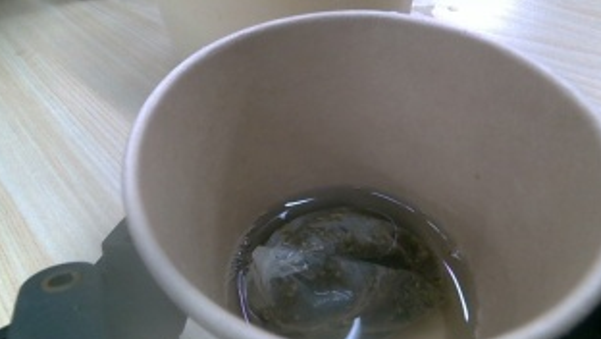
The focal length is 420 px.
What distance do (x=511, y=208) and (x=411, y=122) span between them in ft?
0.10

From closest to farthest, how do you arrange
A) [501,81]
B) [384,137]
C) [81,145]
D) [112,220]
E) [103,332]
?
[103,332]
[501,81]
[384,137]
[112,220]
[81,145]

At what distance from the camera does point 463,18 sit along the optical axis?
0.26 meters

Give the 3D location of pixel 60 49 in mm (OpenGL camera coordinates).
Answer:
(-147, 74, -255)

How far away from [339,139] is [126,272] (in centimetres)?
6.6

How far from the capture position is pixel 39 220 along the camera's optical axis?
162mm

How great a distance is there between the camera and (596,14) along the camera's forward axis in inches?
10.00

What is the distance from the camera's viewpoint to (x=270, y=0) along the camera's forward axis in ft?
0.55

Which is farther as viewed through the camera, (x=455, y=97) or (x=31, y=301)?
(x=455, y=97)

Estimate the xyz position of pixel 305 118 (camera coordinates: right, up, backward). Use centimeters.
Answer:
(0.1, 1.3, -10.9)

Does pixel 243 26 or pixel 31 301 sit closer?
pixel 31 301

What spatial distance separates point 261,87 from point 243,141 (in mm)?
13

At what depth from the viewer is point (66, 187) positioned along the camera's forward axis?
174mm

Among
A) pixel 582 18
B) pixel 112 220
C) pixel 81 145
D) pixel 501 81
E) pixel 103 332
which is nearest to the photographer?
pixel 103 332

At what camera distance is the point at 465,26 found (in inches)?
9.88

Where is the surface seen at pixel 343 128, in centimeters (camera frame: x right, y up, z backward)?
(1.2, 1.1, -11.4)

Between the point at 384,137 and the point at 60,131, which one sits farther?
the point at 60,131

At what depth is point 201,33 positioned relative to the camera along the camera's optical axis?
0.636 feet

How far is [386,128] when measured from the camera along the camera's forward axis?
0.364ft

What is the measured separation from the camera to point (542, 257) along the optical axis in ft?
0.25

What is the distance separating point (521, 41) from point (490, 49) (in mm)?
181

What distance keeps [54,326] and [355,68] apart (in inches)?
3.03

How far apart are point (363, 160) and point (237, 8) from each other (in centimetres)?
9.4
